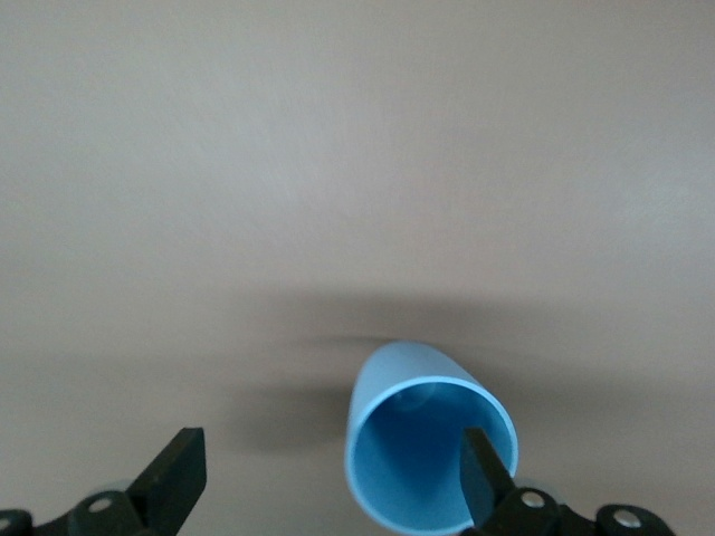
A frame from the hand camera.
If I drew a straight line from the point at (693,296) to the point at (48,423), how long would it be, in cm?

about 45.2 cm

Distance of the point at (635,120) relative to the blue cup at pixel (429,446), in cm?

about 24.6 cm

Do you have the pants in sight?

no

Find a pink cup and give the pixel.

no pink cup in this image

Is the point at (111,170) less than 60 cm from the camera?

yes

